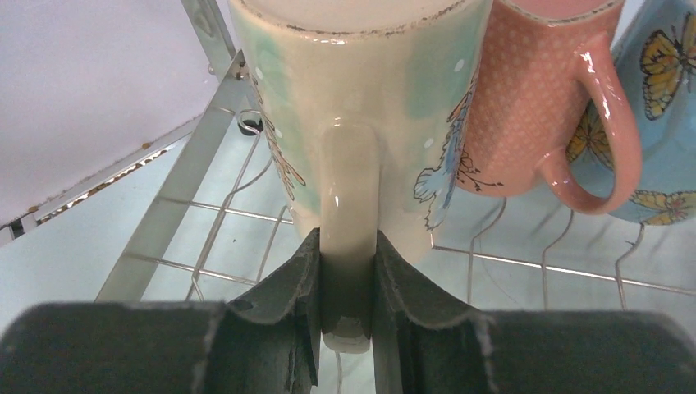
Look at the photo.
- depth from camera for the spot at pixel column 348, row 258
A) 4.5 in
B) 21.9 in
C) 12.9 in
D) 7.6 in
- A
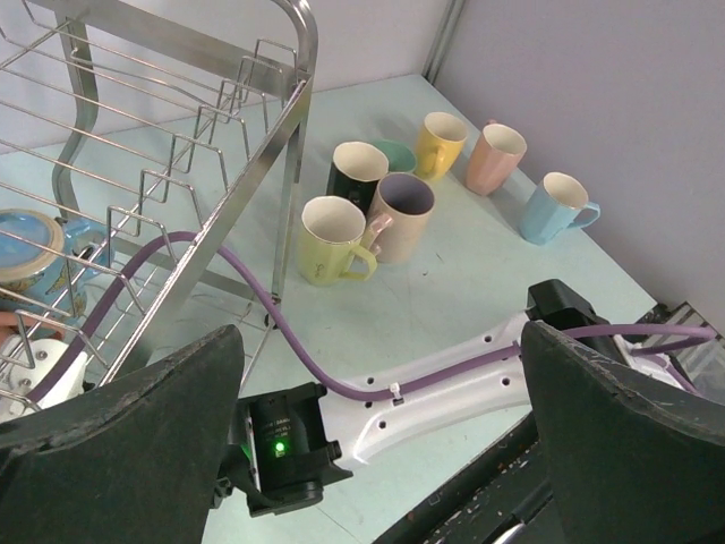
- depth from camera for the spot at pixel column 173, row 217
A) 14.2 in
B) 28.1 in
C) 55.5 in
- B
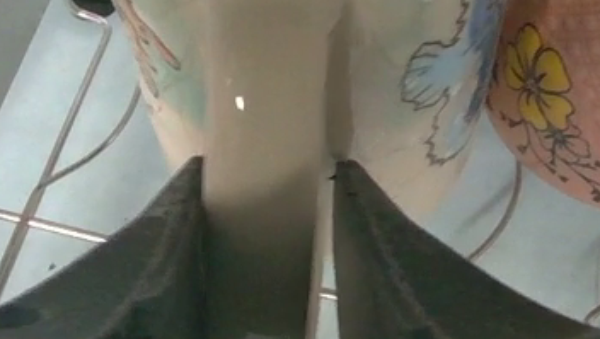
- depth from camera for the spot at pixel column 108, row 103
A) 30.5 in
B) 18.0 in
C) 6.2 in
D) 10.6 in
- D
